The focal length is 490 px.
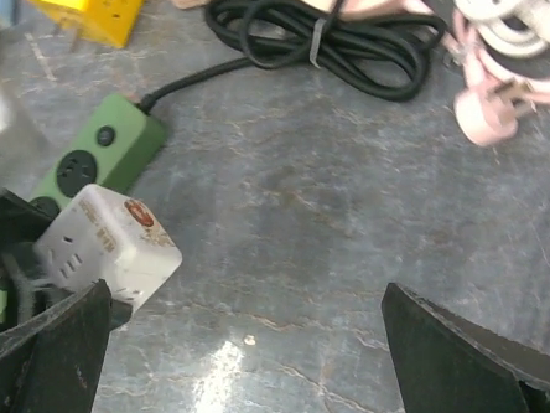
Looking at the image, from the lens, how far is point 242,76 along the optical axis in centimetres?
36.6

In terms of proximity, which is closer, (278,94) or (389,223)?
(389,223)

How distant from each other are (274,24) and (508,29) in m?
0.159

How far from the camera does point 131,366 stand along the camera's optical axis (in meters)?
0.344

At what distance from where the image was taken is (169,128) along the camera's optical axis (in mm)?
375

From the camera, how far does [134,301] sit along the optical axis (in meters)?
0.278

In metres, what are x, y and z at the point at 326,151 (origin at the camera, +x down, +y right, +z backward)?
(-0.037, 0.035, -0.337)

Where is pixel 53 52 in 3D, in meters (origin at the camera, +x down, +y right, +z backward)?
(-0.135, -0.195, -0.422)

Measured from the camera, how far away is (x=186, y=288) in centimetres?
34.5

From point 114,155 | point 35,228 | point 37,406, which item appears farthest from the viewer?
point 114,155

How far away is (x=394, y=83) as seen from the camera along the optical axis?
334 millimetres

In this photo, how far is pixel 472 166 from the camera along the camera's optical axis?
310 mm

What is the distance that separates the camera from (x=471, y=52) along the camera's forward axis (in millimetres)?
305

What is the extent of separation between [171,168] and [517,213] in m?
0.238

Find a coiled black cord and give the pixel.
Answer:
(323,41)

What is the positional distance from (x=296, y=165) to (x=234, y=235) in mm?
65

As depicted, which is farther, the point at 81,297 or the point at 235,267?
the point at 235,267
